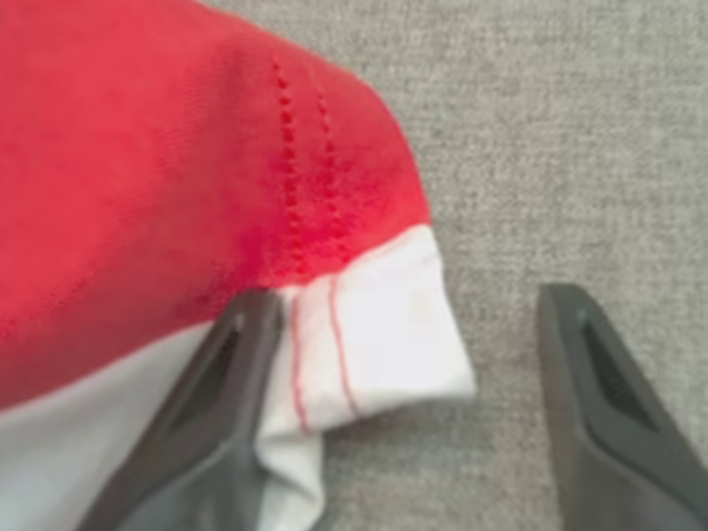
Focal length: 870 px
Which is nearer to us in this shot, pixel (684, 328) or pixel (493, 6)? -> pixel (684, 328)
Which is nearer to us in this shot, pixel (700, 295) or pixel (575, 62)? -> pixel (700, 295)
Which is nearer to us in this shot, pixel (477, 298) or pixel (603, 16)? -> pixel (477, 298)
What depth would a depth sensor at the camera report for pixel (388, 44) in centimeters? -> 12.6
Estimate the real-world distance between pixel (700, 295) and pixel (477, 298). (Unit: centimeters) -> 2.4
